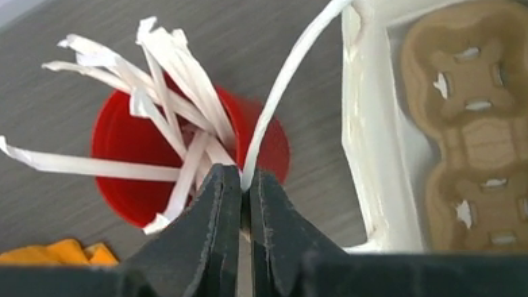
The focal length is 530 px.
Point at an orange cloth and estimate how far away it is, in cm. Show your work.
Position in the image: (66, 251)
Edge pixels: (8, 251), (111, 252)
Size in the image = sqrt((111 - 8)^2 + (252 - 251)^2) = 103 px
Physical size ≈ 9.2 cm
Distance = focal length * physical size / size in the image = 530 * 9.2 / 103 = 47.3 cm
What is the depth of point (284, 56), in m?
0.488
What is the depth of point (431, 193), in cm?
39.3
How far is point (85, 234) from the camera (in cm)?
52.0
